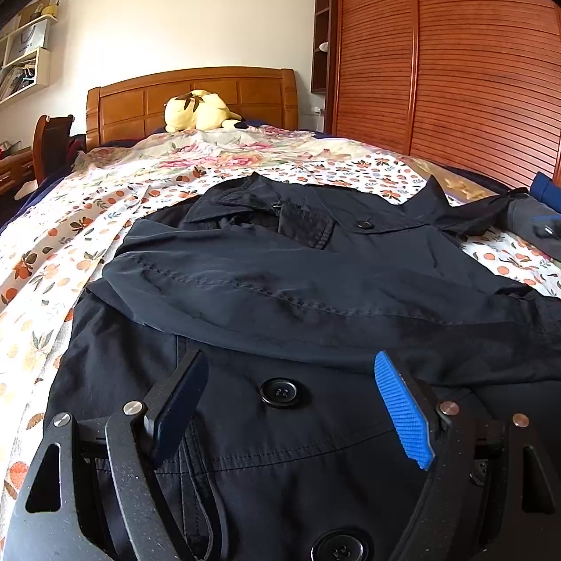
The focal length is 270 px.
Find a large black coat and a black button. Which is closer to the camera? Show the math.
Large black coat: pixel (298, 275), depth ≈ 24.9 cm
Black button: pixel (282, 391), depth ≈ 14.1 cm
Compare the depths: 14.1 < 24.9
Closer to the camera: black button
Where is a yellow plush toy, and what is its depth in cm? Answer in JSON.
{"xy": [198, 116], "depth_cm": 120.9}
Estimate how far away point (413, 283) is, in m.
0.241
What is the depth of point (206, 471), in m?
0.096
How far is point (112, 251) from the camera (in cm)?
30.2
